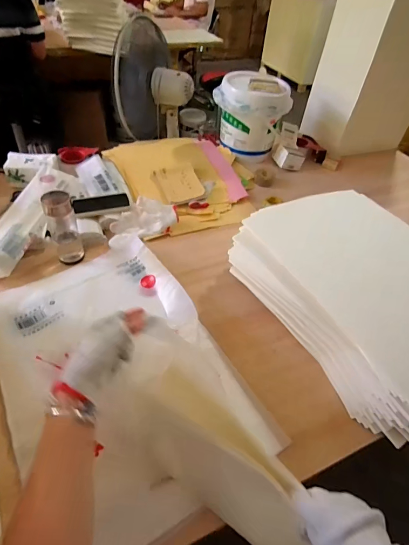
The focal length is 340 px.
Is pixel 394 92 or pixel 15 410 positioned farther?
pixel 394 92

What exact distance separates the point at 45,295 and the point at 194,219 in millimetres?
480

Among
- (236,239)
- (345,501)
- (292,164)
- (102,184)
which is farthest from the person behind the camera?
(292,164)

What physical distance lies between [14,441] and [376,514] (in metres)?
0.553

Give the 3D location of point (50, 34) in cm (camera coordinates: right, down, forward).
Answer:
(-93.2, -143.9, 203.8)

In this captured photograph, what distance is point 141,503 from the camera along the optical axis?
1.719 ft

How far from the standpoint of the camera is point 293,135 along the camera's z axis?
131.7 cm

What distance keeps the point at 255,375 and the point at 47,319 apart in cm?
46.6

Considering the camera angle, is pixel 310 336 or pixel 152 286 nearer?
pixel 310 336

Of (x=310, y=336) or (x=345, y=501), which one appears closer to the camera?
(x=345, y=501)

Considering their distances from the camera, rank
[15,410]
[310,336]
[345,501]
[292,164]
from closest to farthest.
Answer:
[345,501]
[15,410]
[310,336]
[292,164]

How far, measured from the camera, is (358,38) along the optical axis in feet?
3.948

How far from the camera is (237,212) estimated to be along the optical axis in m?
1.077

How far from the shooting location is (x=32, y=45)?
5.783 ft

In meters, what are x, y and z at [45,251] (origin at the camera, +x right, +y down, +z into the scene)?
(-0.431, -0.058, 0.910)

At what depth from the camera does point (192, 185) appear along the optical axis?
1.096 metres

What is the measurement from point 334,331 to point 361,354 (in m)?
0.067

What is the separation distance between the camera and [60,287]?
0.813m

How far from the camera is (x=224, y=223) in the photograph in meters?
1.058

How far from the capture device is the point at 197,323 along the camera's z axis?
678mm

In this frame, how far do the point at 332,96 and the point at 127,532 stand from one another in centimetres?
152.3

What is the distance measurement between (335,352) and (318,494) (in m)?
0.281

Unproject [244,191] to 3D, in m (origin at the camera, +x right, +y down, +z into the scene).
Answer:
(0.134, -0.273, 1.140)
